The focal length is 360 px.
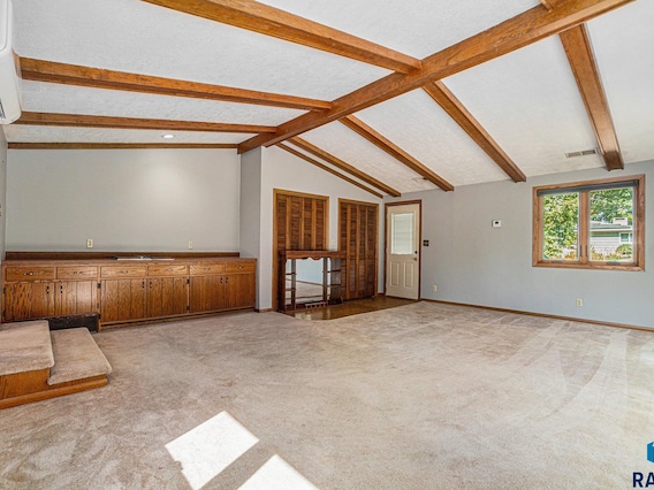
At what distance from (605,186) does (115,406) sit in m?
6.63

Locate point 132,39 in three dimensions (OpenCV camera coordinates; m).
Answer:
(-1.43, -1.51, 2.56)

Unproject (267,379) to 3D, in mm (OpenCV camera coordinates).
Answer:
(-515, 1155, 3043)

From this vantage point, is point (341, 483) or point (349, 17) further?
point (349, 17)

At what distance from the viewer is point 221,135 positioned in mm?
5401

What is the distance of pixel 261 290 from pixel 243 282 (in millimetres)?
334

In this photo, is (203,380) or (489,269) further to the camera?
(489,269)

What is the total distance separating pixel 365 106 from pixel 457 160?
2446mm

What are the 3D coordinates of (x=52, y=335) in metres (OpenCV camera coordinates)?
(-2.89, 0.95, 3.63)

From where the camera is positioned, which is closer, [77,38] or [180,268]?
[77,38]

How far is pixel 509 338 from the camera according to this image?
4.53 meters

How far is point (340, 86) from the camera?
3.87 metres

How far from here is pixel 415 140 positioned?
5324 millimetres

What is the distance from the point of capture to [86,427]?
2.19m

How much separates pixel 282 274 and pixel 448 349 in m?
3.03

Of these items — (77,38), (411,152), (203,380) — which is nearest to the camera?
(77,38)

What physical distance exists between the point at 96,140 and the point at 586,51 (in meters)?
5.64

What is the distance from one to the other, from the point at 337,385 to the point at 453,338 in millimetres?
2163

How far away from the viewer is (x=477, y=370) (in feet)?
11.0

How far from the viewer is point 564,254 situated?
18.9 ft

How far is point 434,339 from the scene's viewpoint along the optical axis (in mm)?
4426

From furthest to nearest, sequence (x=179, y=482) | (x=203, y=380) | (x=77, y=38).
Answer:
(x=203, y=380) > (x=77, y=38) > (x=179, y=482)

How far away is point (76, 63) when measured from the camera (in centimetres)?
281
